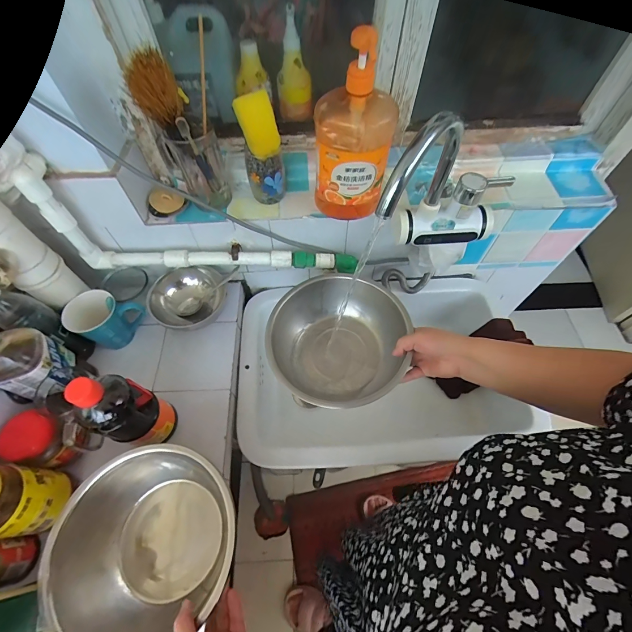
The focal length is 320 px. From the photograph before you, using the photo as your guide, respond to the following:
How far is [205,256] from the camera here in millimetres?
640

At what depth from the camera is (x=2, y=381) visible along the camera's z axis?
0.473 m

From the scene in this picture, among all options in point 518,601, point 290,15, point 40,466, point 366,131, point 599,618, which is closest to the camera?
point 599,618

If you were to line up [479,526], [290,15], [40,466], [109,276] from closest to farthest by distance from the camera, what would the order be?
[479,526] < [40,466] < [290,15] < [109,276]

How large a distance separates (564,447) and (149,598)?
0.567m

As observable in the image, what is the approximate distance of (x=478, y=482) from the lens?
0.884 feet

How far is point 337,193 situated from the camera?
55.5 cm

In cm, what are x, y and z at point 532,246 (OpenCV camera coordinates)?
(48.3, -15.5, 71.9)

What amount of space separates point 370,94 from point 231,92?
0.316 m

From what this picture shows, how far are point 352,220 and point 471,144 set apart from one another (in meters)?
0.320

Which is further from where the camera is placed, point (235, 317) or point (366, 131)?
point (235, 317)

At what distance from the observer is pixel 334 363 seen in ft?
1.950

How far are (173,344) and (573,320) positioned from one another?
1752mm

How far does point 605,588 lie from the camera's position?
161 mm

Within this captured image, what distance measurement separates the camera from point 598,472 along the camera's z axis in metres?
0.213

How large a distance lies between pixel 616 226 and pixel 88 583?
1805 millimetres

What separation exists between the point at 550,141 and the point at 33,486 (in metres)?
1.082

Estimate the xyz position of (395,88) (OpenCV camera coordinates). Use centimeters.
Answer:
(14.4, -41.4, 58.8)

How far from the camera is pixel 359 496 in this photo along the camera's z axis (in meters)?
1.177

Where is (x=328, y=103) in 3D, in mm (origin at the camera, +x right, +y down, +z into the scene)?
(17, -297, 451)

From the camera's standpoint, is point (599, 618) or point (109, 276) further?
point (109, 276)

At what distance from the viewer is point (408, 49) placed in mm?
542

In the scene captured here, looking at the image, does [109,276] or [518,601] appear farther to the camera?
[109,276]
